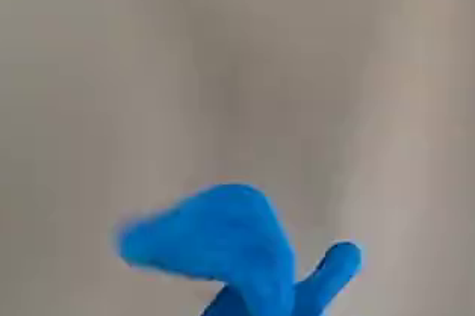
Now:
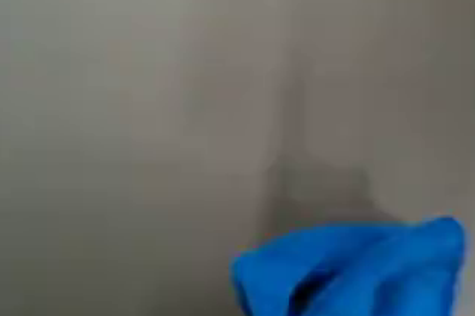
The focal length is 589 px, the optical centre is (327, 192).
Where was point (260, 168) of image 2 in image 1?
[27, 112]
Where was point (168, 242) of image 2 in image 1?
out of view
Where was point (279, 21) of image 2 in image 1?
[44, 29]
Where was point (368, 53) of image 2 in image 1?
[101, 53]
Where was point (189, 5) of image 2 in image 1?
out of view
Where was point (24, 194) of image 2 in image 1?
out of view
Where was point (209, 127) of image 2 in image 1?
out of view
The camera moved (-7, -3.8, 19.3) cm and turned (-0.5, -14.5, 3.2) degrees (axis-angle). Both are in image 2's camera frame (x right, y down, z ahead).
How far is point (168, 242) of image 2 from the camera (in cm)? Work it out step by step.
Same point in image 1: out of view, so can't triangulate
Depth ~ 20.3 cm
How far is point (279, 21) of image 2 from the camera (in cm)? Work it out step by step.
Same point in image 1: (44, 29)
Lens distortion: small
Without the rotation = (44, 29) rotated by (0.5, 14.5, -3.2) degrees = (202, 48)
Parallax in x = 202 - 279 = -77 px
Pixels from centre = 202 - 327 = -125 px
Depth = (focal length * move right - pixels from centre * move ahead) / parallax = (589 * (-7) - (-125) * 19.3) / (-77) = (-4123 - (-2412.5)) / (-77) = -1710.5 / (-77) = 22.2 cm
